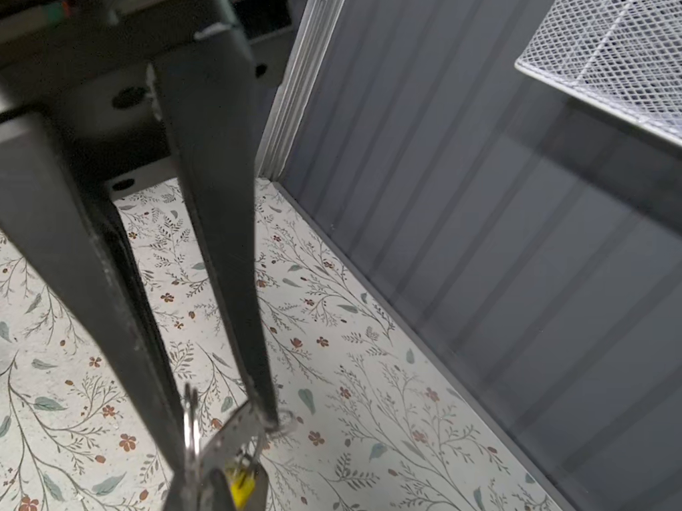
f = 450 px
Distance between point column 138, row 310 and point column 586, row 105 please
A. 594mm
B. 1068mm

A. 594mm

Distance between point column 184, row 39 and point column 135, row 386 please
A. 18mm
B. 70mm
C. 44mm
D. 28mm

B. 70mm

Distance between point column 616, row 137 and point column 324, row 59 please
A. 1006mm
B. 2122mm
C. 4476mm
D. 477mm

D. 477mm

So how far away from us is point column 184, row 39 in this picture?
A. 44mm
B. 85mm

B. 85mm

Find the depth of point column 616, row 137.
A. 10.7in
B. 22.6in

B. 22.6in

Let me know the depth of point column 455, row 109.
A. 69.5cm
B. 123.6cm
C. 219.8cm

A. 69.5cm

